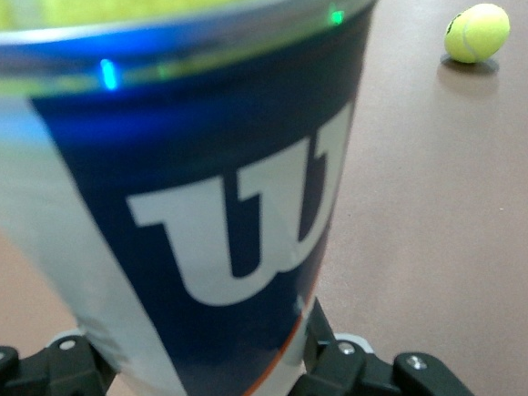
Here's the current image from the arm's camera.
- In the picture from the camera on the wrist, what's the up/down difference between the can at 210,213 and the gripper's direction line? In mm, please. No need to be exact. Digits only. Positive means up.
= 67
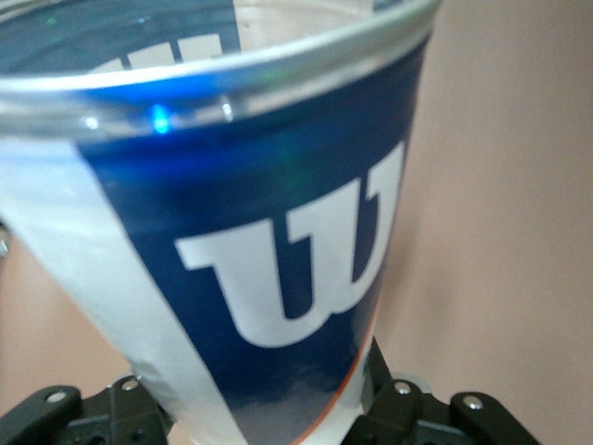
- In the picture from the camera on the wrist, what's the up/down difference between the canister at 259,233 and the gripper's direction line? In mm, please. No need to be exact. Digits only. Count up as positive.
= 69
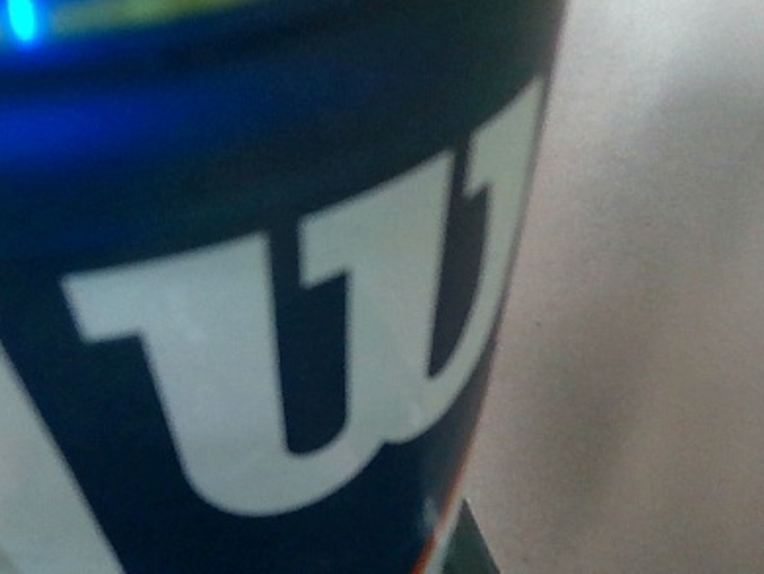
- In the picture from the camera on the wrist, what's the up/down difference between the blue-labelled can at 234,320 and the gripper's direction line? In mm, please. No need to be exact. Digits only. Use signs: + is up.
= 67
